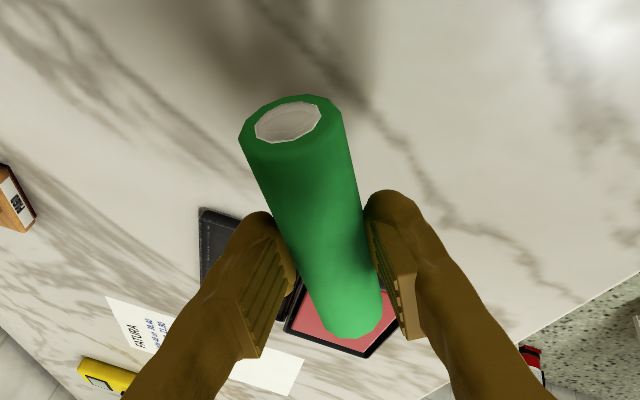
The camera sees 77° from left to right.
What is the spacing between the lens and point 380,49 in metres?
0.147

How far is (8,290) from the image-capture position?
18.25 inches

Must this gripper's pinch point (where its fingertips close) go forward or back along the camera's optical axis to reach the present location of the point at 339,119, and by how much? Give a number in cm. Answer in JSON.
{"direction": "back", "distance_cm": 3.7}

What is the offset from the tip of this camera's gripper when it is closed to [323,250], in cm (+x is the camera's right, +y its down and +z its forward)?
(-0.2, 0.1, -1.9)

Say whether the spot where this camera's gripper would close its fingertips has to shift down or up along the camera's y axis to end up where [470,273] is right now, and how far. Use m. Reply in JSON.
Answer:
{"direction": "down", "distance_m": 0.029}

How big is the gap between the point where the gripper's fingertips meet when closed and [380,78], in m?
0.067

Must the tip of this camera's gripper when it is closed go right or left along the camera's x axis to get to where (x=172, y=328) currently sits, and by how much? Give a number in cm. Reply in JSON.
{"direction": "left", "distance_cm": 3.8}

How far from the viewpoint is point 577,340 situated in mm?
1911

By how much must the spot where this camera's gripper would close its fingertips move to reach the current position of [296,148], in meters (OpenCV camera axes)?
(-0.008, -0.025, -0.044)

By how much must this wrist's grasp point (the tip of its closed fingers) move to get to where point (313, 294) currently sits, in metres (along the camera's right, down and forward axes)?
(-0.005, 0.019, 0.004)

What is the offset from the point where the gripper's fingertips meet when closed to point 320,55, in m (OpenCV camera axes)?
(-0.003, -0.069, 0.020)

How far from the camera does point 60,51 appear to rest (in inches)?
7.24

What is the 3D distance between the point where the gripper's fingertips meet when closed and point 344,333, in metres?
0.042

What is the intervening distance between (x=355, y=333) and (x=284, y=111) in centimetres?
9.1

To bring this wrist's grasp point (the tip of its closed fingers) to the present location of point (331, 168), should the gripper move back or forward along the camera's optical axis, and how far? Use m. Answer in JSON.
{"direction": "back", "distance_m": 0.037}

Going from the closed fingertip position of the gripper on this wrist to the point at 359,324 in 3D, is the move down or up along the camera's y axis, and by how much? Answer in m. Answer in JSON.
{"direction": "down", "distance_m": 0.033}

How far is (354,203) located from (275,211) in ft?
0.073

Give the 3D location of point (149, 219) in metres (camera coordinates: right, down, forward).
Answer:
(-0.116, 0.013, 0.274)

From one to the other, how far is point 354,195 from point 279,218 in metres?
0.022

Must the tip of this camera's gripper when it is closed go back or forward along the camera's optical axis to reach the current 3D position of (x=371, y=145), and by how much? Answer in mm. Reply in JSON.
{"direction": "forward", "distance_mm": 46}
